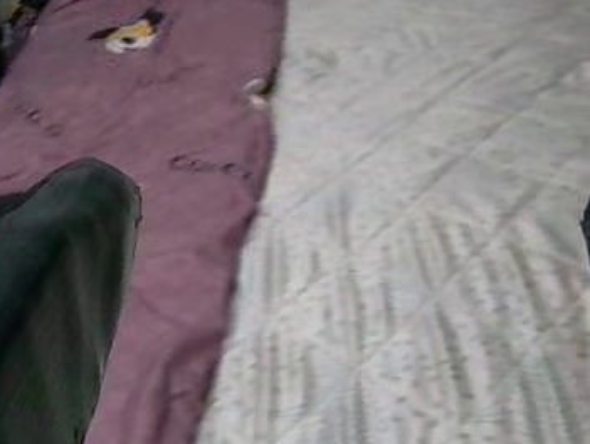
In three-dimensional space, how far apart are point [365, 253] and point [589, 46], in centimeters? Leave out the unit.
46.3
I need the actual distance from point [473, 295] to point [246, 421], not the on-screen one. (in centimeters) Leave out the unit.
21.6
Work out how far point [589, 46] is from the camera's viewpoint. (in centimeters) Leave out the unit.
87.3
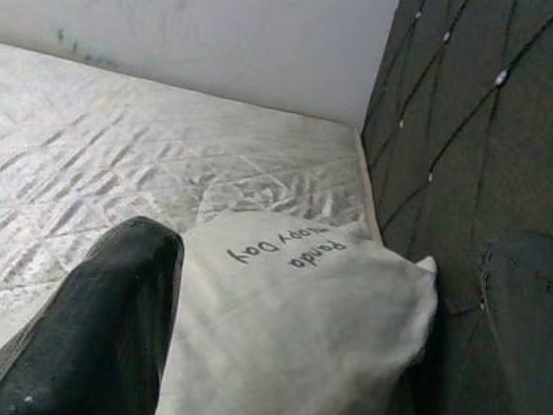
In three-dimensional space, how far apart are point [215, 306] and point [42, 62], in centimeters? Leave out the unit.
119.9
I need the actual distance from point [120, 127] to point [25, 65], not the on-screen one. (in centimeters) Leave out the unit.
40.8
Work out how far point [547, 128] is from the camera's viewpoint. (in centimeters) Leave out the unit.
46.6
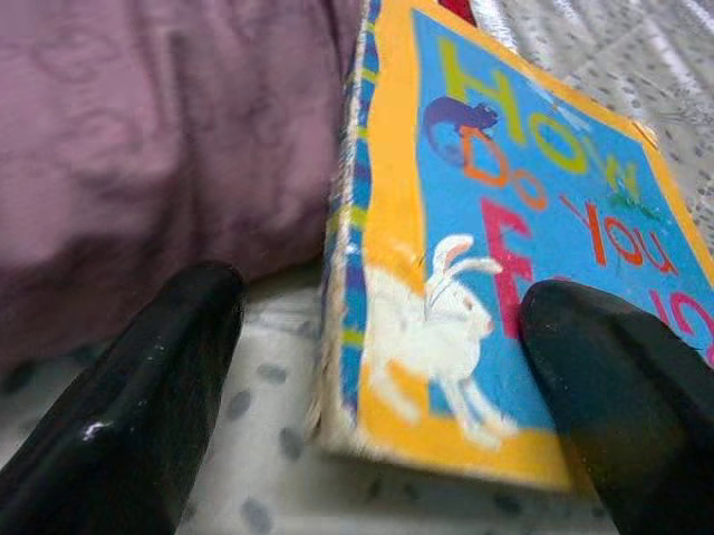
In three-dimensional space, how far apart are point [653, 305] and point [254, 321], in centimeters? Leave out the unit.
12.2
I need the actual distance from point [679, 323] to point [32, 304], not the on-screen one. (in centimeters) Leave out the unit.
17.0
Work out how far point [653, 305] is from the camera's viewpoint. (in centimeters) Leave out the unit.
14.2
